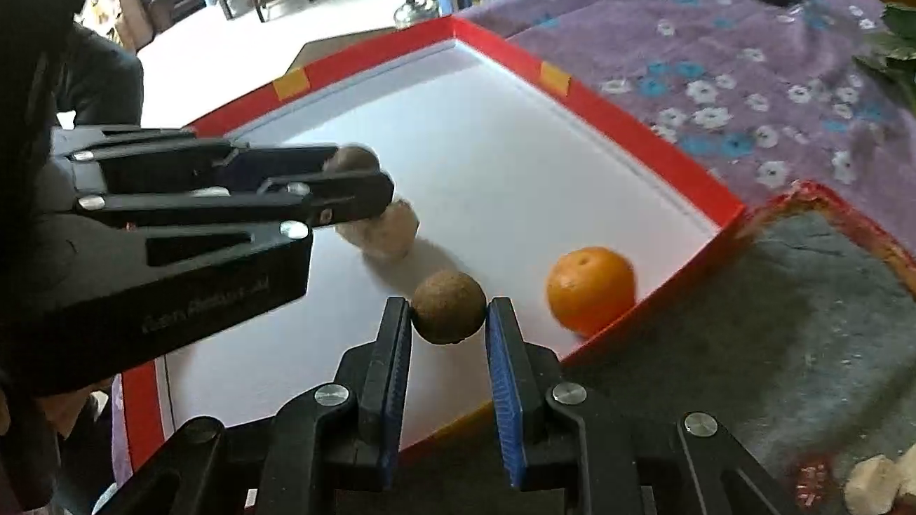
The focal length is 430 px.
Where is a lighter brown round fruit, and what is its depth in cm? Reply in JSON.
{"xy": [448, 305], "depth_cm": 11.4}
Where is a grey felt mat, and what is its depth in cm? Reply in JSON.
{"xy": [787, 337], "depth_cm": 13.0}
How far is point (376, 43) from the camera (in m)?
0.304
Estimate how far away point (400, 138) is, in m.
0.253
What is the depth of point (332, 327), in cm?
17.2
